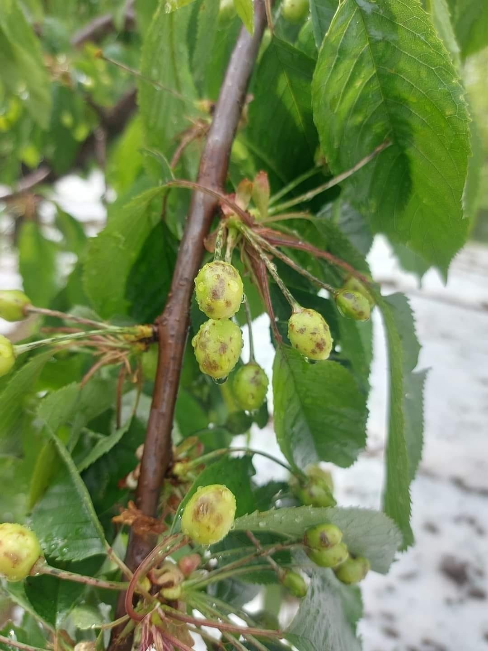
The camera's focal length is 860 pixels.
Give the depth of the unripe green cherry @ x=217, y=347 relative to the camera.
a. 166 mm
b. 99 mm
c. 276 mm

a.

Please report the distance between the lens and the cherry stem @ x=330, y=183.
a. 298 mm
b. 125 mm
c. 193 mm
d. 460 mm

c.

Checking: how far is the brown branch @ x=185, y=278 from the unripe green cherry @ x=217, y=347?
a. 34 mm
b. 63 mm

a.

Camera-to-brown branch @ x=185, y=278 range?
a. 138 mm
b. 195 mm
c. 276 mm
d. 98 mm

b.

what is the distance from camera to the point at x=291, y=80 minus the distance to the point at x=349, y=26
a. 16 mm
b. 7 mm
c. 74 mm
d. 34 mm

d.

